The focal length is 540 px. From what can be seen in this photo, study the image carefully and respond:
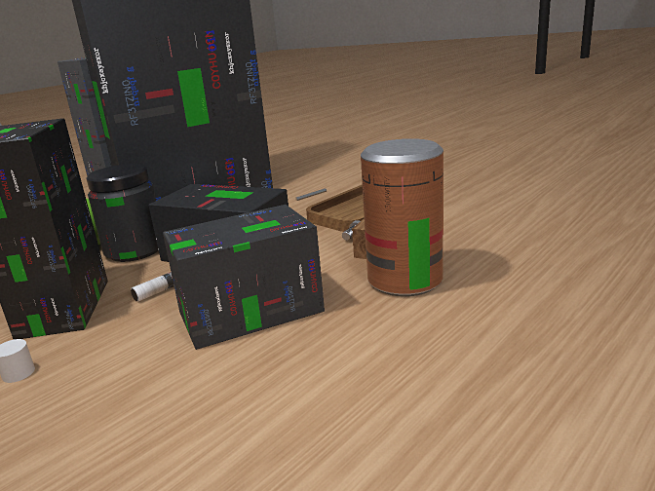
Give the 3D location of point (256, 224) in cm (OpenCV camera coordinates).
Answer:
(-5.7, -1.7, 43.2)

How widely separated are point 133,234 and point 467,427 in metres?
0.40

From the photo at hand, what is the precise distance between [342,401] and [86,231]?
29.8 centimetres

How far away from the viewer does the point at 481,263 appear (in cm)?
51.0

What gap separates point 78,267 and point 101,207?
0.12 m

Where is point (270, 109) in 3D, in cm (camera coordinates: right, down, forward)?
(-16.2, -38.2, 150.8)

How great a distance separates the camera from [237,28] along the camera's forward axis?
0.68m

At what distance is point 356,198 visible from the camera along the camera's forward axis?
0.71 m

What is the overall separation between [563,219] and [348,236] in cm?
23.1

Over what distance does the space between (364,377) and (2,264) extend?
0.980 feet

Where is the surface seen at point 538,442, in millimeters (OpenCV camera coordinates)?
(115, 108, 302)

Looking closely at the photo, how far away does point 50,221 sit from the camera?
411mm

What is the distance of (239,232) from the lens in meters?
0.42

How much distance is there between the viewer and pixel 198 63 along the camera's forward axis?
2.188 ft

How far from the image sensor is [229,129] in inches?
28.13

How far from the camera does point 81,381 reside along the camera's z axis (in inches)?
15.05

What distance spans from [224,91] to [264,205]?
0.25m

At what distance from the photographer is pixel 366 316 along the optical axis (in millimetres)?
438
